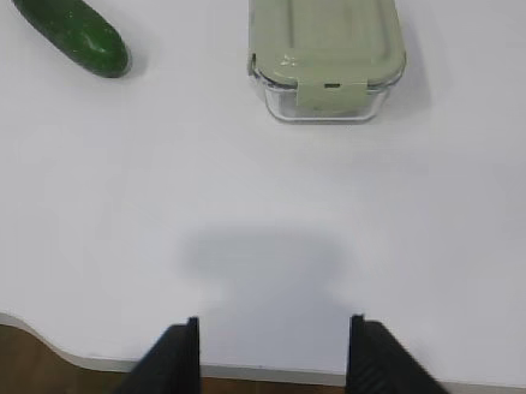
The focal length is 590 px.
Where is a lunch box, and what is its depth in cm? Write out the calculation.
Pixel: (324, 42)
Opposite edges: (247, 47), (404, 47)
Span in pixels = 404 - 247 = 157 px
Physical span ≈ 10.6 cm
Depth = focal length · physical span / span in pixels = 590 · 10.6 / 157 = 39.8 cm
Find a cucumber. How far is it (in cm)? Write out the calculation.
Pixel: (64, 22)
Opposite edges: (49, 40), (82, 1)
Span in pixels = √((82 - 49)² + (40 - 1)²) = 51 px
Physical span ≈ 3.9 cm
Depth = focal length · physical span / span in pixels = 590 · 3.9 / 51 = 45.1 cm
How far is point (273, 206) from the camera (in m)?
0.395
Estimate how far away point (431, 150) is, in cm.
42.8
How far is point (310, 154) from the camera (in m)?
0.423
